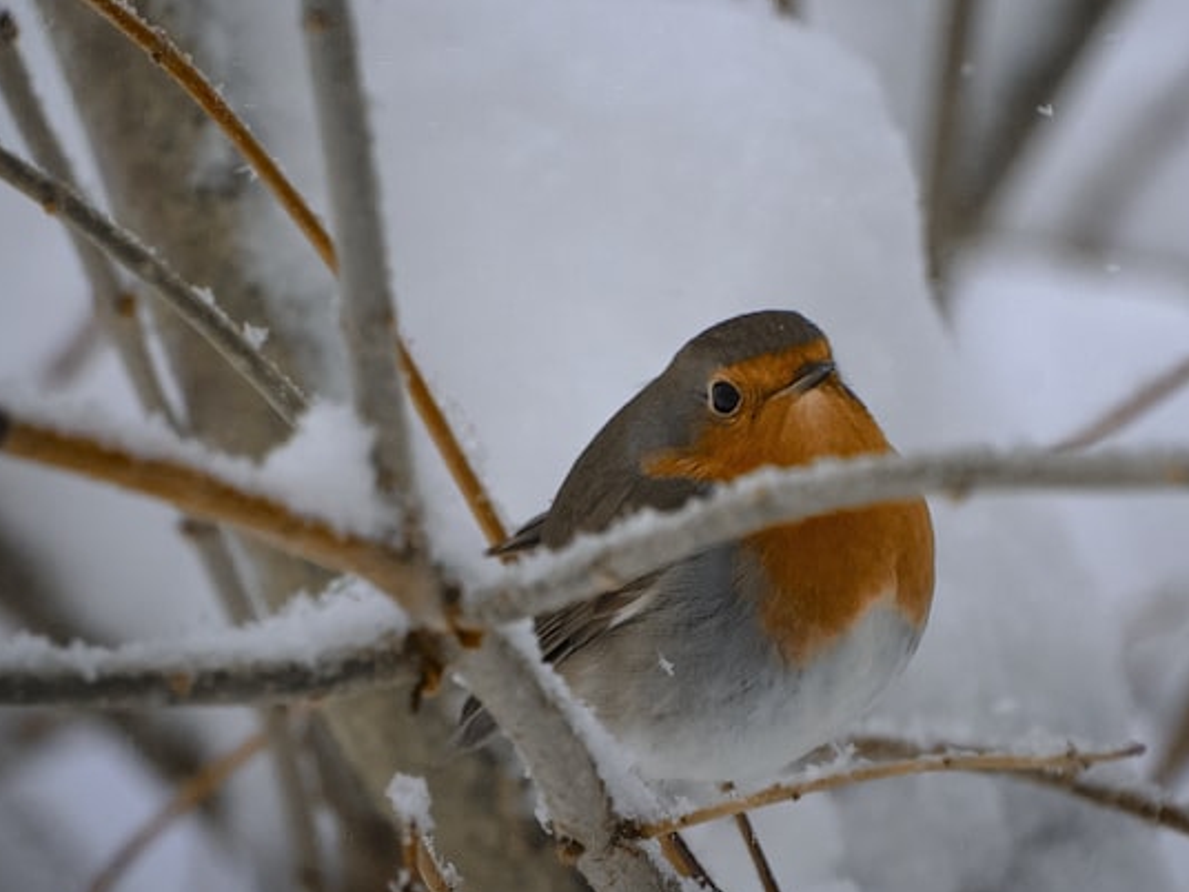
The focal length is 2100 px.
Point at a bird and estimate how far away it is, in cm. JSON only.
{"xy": [750, 595], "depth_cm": 43.1}
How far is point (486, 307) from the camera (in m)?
0.424
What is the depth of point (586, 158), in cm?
45.7
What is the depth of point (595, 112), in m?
0.467
